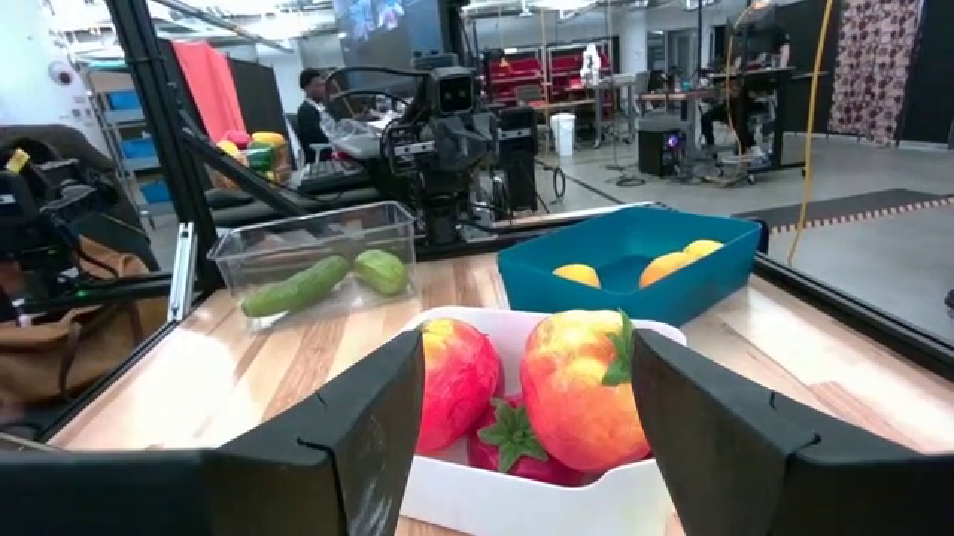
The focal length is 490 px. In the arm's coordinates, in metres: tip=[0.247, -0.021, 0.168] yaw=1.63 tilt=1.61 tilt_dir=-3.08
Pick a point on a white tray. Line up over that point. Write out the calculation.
White tray: pixel (485, 503)
Where the gripper would land: below the image
Offset right in the image ≈ -0.022 m
Offset up in the image ≈ 0.104 m
Image right, in the arm's axes = (cos(yaw), sin(yaw)) = (cos(1.63), sin(1.63)) = (-0.059, 0.998)
Image up, in the arm's axes = (-sin(yaw), cos(yaw)) = (-0.998, -0.059)
Move = offset right × image right + offset up × image up = -0.022 × (-0.059, 0.998) + 0.104 × (-0.998, -0.059) = (-0.102, -0.028) m
New position = tip + move = (0.247, -0.021) + (-0.102, -0.028) = (0.145, -0.049) m
Distance to move = √((-0.102)² + (-0.028)²) = 0.106 m
Already lined up (within 0.02 m)? 0.106 ≥ 0.02, so no
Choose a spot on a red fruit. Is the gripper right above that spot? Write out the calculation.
Red fruit: pixel (462, 359)
Where the gripper would land: below the image
Offset right in the image ≈ -0.031 m
Offset up in the image ≈ 0.172 m
Image right, in the arm's axes = (cos(yaw), sin(yaw)) = (cos(1.63), sin(1.63)) = (-0.059, 0.998)
Image up, in the arm's axes = (-sin(yaw), cos(yaw)) = (-0.998, -0.059)
Move = offset right × image right + offset up × image up = -0.031 × (-0.059, 0.998) + 0.172 × (-0.998, -0.059) = (-0.170, -0.041) m
New position = tip + move = (0.247, -0.021) + (-0.170, -0.041) = (0.077, -0.062) m
Distance to move = √((-0.170)² + (-0.041)²) = 0.175 m
Lined up (within 0.02 m)? 0.175 ≥ 0.02, so no
